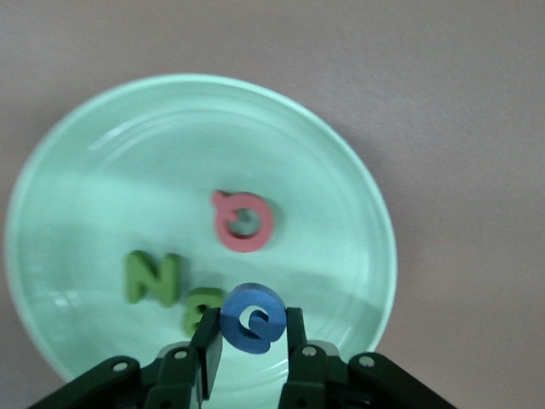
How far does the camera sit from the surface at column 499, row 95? About 6.6 inches.
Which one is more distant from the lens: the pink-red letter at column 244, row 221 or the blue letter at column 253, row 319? The pink-red letter.
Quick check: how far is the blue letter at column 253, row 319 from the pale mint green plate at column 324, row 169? About 3.2 inches.
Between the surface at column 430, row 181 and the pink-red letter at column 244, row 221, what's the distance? About 4.1 inches.
